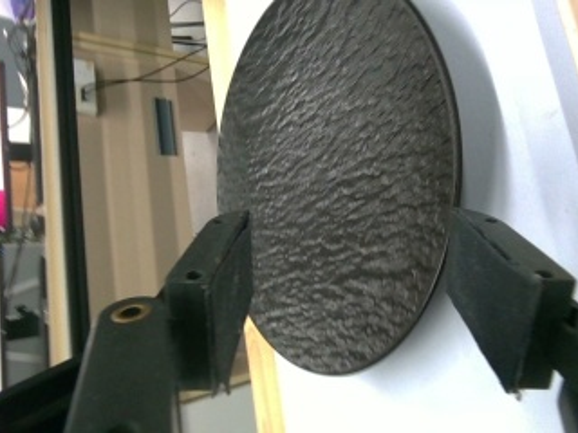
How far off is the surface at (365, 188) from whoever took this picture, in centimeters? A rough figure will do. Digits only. 18
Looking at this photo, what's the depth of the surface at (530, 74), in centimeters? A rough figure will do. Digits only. 13
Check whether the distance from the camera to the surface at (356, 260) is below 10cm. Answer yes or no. No.
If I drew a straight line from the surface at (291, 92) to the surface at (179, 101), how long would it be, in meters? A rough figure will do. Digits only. 1.29
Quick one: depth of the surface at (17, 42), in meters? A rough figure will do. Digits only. 1.30
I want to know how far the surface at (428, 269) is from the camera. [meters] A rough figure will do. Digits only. 0.15
